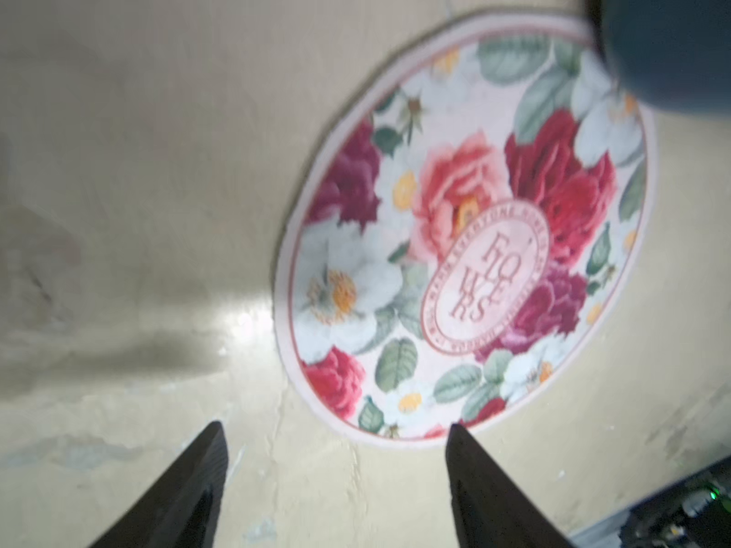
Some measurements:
Say whether the round floral coaster seen at (x=464, y=229) is located less than 10 inches from the camera that shot this. Write 1 for yes and 0 for no.
1
Measured from the camera, is the point at (x=692, y=454) farther than the point at (x=517, y=435)? Write 1 for yes and 0 for no.
1
What's the camera depth reading for the point at (x=30, y=357)?
3.3 inches
What's the distance between the point at (x=582, y=145) and the round floral coaster seen at (x=464, y=229)?
2.1 inches
